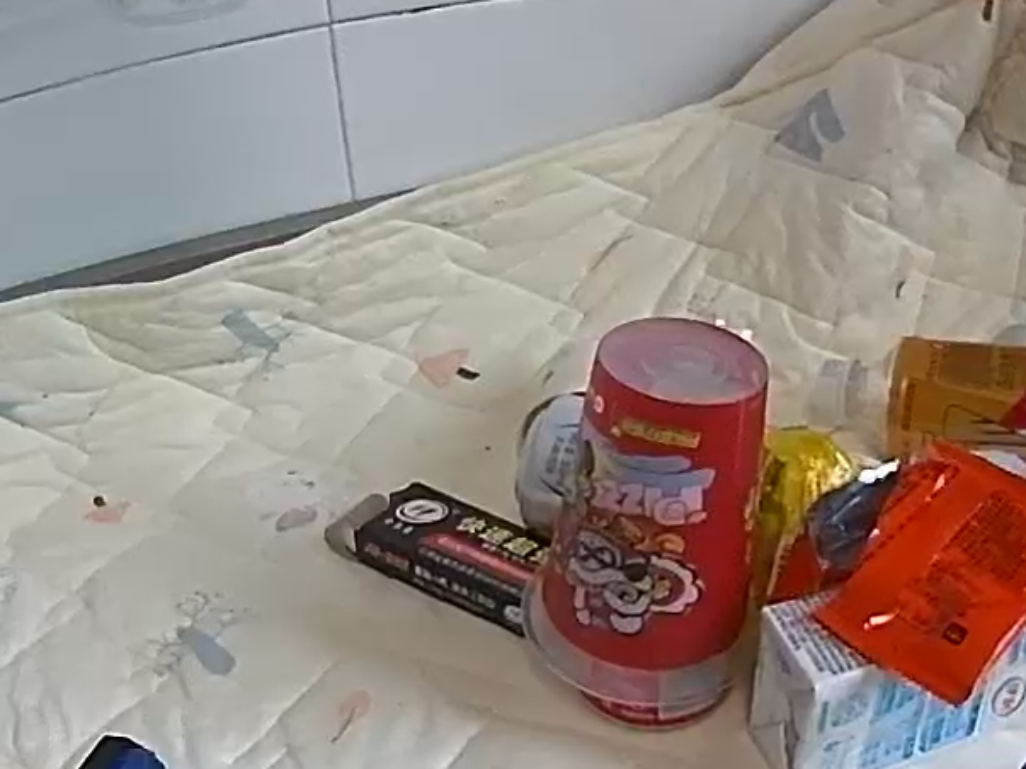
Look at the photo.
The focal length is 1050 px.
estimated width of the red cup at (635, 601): 2.4 inches
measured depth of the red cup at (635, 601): 13.7 inches
